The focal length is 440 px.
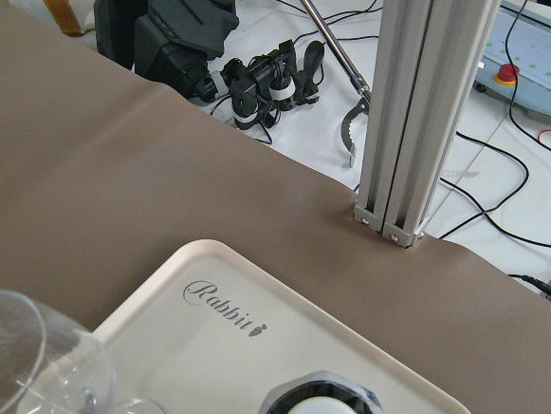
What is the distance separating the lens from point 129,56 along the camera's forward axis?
73.7cm

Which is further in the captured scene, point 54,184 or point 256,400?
point 54,184

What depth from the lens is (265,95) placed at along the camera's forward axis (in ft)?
2.086

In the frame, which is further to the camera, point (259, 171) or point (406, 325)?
point (259, 171)

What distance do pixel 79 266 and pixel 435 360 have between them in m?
0.346

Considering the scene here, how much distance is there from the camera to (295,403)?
0.159 meters

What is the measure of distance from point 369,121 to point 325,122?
35.8 cm

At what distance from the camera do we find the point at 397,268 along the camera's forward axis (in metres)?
0.414

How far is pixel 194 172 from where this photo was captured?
0.509 m

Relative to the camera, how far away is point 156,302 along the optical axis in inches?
16.13

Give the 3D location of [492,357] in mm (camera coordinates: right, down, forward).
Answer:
(179, 124, 358)

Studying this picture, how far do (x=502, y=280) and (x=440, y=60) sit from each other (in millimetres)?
228

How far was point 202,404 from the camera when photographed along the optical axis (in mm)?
352

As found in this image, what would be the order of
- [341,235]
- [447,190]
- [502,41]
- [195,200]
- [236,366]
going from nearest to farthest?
[236,366] → [341,235] → [195,200] → [447,190] → [502,41]

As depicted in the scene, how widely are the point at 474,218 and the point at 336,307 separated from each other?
0.899 feet

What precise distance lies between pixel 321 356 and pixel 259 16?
74.0 centimetres

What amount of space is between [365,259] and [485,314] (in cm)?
11.4

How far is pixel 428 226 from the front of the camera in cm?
56.2

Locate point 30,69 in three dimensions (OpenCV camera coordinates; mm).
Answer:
(-364, -204, 659)

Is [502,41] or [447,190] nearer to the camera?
[447,190]

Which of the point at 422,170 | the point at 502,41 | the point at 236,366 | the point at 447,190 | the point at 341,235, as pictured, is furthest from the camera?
the point at 502,41

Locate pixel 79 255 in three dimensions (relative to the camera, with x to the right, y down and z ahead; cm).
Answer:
(-20.0, 5.0, 45.0)

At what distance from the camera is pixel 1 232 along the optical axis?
0.476m
